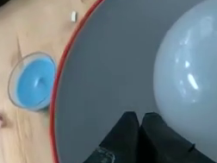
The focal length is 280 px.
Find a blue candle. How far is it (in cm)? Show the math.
Pixel: (32, 81)
Opposite edges: (25, 108), (37, 52)
Span in the image = sqrt((37 - 25)^2 + (108 - 52)^2) = 57 px
True span ≈ 5.1 cm
Distance from the camera = focal length * true span / span in the image = 280 * 5.1 / 57 = 25.1 cm
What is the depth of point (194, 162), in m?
0.07
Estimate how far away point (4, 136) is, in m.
0.28
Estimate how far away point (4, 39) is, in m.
0.33
